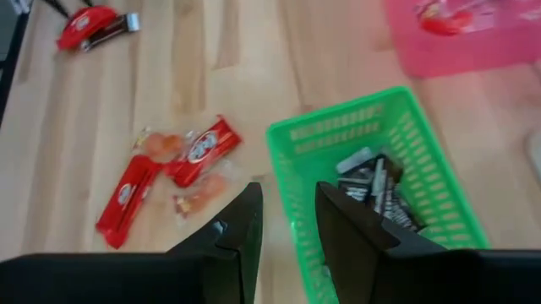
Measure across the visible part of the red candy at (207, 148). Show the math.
Physical span: about 7.3 cm
Edges: (174, 180), (230, 128)
Span in pixels = sqrt((230 - 174)^2 + (180 - 128)^2) = 76 px
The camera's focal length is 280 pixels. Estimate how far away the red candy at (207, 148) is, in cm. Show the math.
Distance = focal length * physical span / span in pixels = 280 * 7.3 / 76 = 26.9 cm
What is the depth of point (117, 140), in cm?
30.4
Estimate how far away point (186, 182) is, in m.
0.260
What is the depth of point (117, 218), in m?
0.264
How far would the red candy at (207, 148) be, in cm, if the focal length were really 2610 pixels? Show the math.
Distance = focal length * physical span / span in pixels = 2610 * 7.3 / 76 = 250.7 cm
